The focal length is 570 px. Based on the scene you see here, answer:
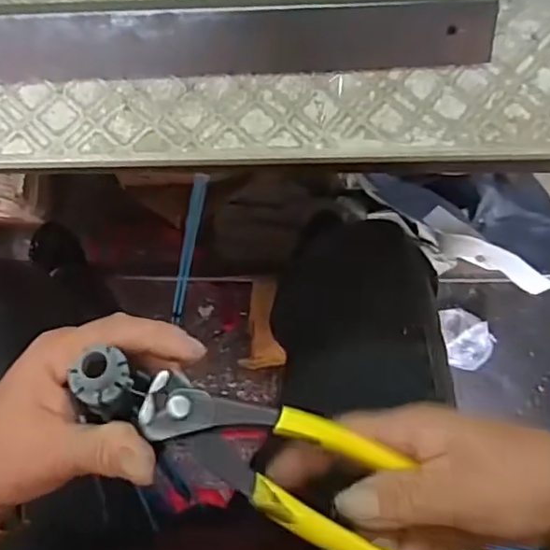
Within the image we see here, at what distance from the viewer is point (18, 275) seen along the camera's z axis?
574mm

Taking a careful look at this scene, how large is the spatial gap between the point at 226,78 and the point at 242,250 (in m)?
0.736

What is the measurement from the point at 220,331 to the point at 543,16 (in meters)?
0.801

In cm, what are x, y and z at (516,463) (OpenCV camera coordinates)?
(10.4, 7.9, 27.7)

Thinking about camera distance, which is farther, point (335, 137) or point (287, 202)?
point (287, 202)

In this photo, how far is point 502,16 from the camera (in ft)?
1.069

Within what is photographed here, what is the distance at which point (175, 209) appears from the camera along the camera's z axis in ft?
3.456

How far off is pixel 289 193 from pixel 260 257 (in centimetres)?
12.6

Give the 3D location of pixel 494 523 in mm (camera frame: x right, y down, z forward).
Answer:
(90, 100, 268)

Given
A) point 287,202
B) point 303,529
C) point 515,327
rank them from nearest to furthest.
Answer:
point 303,529
point 287,202
point 515,327

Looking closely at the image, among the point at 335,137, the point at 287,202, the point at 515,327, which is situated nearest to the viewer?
the point at 335,137

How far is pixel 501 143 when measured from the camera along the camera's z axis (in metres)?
0.315

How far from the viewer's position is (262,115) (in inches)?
11.94

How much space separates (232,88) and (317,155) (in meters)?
0.060

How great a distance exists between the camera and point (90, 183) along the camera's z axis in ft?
3.399

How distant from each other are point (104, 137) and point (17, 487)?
0.564 ft

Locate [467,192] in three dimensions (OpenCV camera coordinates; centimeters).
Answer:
(33.4, -15.3, 103.1)

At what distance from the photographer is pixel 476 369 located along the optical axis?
1.090 meters

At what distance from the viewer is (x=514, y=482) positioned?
10.79 inches

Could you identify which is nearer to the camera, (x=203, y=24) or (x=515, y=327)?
(x=203, y=24)

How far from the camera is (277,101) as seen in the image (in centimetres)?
30.6

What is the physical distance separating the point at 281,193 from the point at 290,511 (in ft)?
2.499

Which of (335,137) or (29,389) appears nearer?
(29,389)
